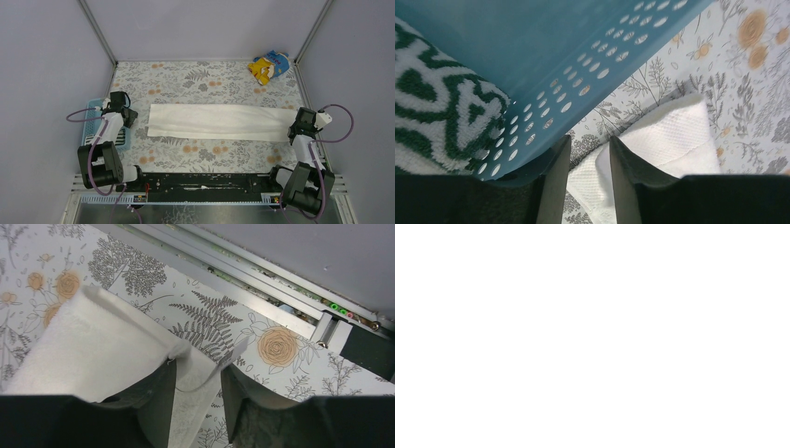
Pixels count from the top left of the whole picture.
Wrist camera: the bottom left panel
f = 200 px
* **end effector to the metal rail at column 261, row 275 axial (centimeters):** 13.0
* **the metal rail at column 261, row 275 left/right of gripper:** right
